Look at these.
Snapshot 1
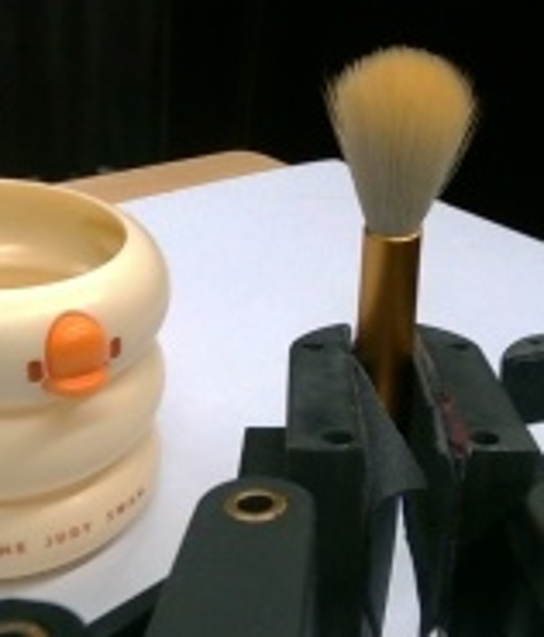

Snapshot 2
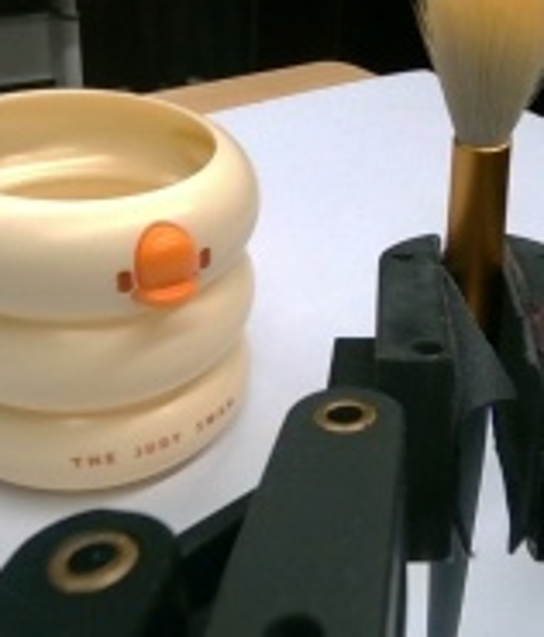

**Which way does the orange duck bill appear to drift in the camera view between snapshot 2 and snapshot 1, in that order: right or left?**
Left.

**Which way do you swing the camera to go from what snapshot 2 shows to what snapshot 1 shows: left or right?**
Right.

